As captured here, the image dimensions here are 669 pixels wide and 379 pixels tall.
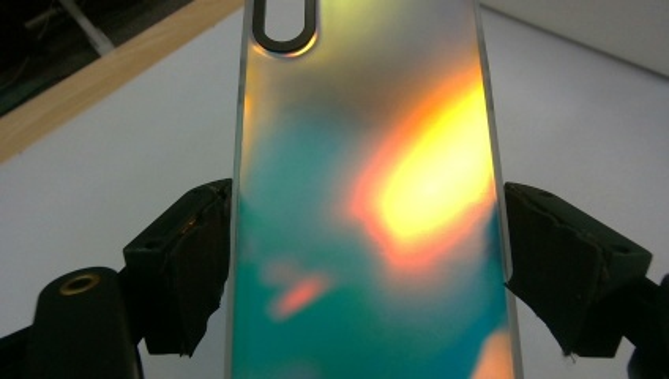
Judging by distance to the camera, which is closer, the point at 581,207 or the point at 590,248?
the point at 590,248

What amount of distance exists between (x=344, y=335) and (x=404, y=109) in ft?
0.181

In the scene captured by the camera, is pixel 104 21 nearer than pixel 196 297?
No

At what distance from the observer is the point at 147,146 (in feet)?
0.872

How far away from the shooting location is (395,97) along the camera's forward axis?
8.6 cm

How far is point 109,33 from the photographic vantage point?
1497 millimetres

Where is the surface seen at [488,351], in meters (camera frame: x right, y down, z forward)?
(0.034, 0.036, 0.075)

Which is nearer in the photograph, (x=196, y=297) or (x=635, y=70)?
(x=196, y=297)

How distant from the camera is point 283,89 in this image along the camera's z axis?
8.6cm

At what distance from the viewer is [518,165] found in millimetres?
218

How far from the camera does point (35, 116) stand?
0.327 meters

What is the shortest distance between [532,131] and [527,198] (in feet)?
0.579

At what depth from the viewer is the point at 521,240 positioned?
0.081 meters

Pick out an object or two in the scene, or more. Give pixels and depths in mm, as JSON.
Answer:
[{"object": "iridescent case", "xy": [371, 196], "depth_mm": 81}]

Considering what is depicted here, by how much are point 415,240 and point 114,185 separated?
0.249 m

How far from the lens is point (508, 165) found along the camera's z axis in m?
0.219

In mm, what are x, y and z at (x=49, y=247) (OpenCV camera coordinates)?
(-193, 39, 231)

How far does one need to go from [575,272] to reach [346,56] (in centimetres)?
7.1
